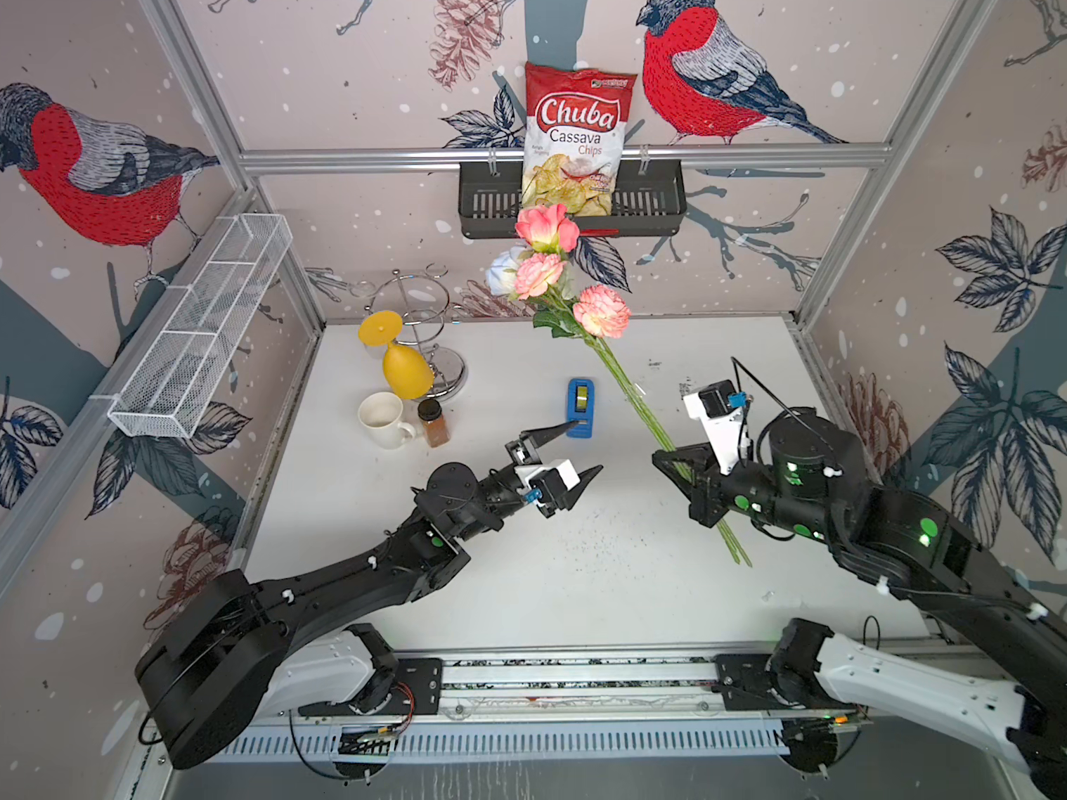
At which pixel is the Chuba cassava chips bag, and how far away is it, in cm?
(573, 144), 85.7 cm
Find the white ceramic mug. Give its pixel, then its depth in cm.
(380, 411), 98.9 cm
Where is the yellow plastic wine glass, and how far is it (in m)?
(406, 372), 0.921 m
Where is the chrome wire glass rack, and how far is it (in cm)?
(420, 300), 123.4 cm
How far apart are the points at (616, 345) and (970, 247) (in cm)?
59.2
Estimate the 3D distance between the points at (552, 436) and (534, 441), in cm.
2.8
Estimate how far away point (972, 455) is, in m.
0.787
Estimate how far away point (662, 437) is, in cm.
61.4
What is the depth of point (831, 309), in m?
1.183
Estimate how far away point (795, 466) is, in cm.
44.5
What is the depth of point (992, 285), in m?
0.741
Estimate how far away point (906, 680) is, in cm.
56.2
